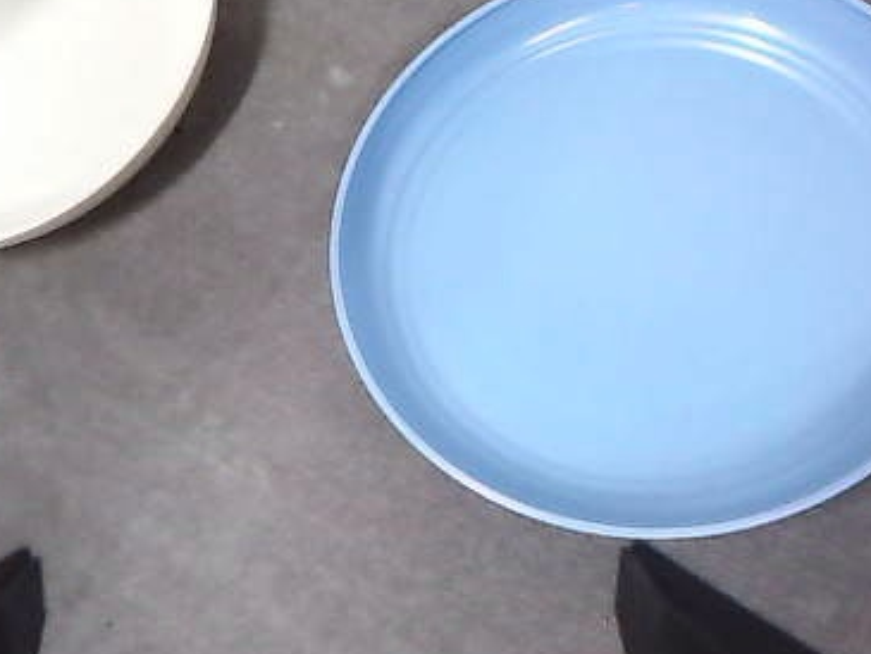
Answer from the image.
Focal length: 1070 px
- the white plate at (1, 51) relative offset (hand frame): Left 14.3 centimetres, then up 1.3 centimetres, then forward 37.7 centimetres.
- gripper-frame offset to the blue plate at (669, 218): Right 11.2 centimetres, then down 2.5 centimetres, then forward 24.1 centimetres.
